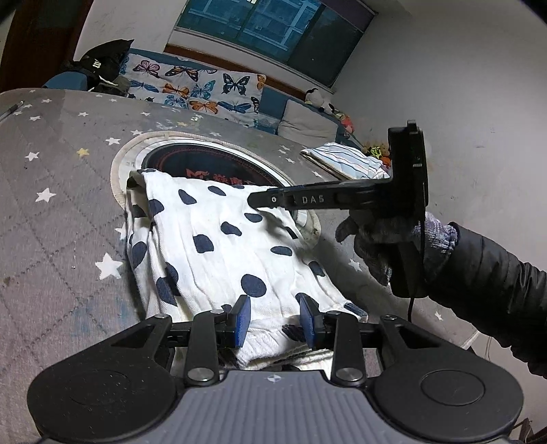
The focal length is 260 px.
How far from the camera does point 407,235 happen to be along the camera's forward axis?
0.736 feet

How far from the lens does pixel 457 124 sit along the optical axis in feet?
5.102

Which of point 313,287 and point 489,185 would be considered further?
point 489,185

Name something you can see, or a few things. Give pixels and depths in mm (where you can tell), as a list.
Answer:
- counter [51,212]
- folded striped cloth [345,159]: 661 mm
- round black cooktop [205,164]: 372 mm

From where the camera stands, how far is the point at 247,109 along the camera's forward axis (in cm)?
181.0

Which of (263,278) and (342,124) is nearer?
(263,278)

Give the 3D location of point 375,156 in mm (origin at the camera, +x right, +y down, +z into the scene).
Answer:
(903, -760, 2141)

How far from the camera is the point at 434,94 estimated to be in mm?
1704

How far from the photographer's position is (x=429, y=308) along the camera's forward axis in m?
0.349

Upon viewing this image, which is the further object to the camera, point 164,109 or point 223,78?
point 223,78

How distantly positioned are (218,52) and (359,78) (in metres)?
1.619

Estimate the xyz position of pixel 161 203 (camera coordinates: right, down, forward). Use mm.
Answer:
(-90, -28, 185)

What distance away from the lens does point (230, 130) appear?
0.549 m

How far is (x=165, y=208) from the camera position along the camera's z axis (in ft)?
0.600

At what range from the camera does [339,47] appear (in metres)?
2.455

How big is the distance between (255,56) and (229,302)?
2.795 meters

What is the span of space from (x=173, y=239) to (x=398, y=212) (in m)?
0.190

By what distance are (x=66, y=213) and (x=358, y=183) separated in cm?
27.2
